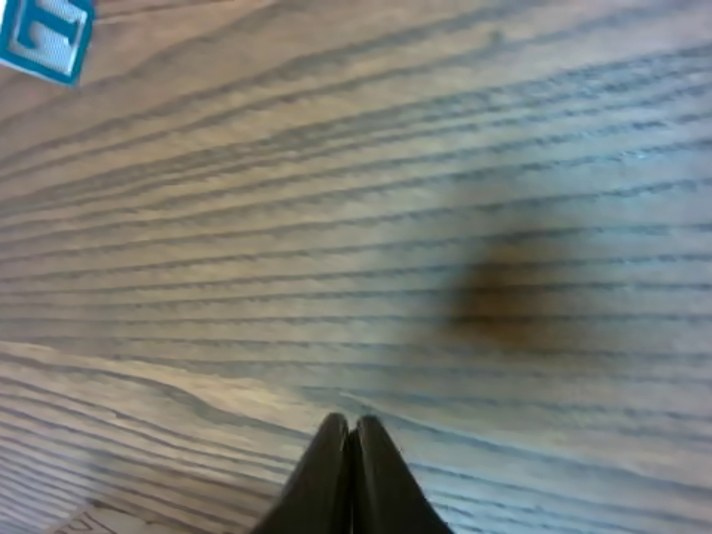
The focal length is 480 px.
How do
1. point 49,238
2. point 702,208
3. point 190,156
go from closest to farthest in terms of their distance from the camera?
point 702,208 < point 190,156 < point 49,238

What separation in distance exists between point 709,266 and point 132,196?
17.1 cm

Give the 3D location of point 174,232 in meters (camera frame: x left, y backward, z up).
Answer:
(0.061, -0.161, 0.012)

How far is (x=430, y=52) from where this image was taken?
0.434 ft

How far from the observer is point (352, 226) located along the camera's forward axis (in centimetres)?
14.1

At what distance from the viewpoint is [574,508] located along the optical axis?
12.4 centimetres

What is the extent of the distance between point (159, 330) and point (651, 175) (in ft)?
0.503

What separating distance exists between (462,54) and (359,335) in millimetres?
83

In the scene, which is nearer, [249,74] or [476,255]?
[476,255]

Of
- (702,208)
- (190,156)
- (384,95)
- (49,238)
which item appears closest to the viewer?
(702,208)

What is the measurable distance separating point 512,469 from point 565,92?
0.099 metres

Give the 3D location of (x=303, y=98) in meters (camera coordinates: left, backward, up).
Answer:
(0.016, -0.145, 0.051)

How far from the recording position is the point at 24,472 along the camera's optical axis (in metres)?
0.187

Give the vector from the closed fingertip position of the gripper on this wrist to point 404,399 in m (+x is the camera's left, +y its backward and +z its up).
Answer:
(-0.015, -0.043, -0.003)

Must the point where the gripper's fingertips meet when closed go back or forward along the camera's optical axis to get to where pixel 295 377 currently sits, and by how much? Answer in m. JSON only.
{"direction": "forward", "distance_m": 0.053}

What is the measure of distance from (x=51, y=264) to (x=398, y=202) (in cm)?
13.5

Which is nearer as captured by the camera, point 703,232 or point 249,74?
point 703,232

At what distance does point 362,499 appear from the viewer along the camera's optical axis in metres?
0.068

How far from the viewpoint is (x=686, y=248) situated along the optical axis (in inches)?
4.52

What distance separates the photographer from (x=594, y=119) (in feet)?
0.394

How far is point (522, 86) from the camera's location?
0.410 feet

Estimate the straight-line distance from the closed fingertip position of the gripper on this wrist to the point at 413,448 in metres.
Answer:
0.049

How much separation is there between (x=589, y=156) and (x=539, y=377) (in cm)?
5.8

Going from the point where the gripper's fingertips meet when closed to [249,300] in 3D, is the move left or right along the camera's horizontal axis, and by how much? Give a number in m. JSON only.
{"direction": "left", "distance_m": 0.032}

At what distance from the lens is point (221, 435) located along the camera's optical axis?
0.157 metres

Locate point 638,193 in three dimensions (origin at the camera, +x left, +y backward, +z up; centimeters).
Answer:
(-6.9, -11.8, 1.8)

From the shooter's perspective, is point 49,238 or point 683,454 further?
point 49,238
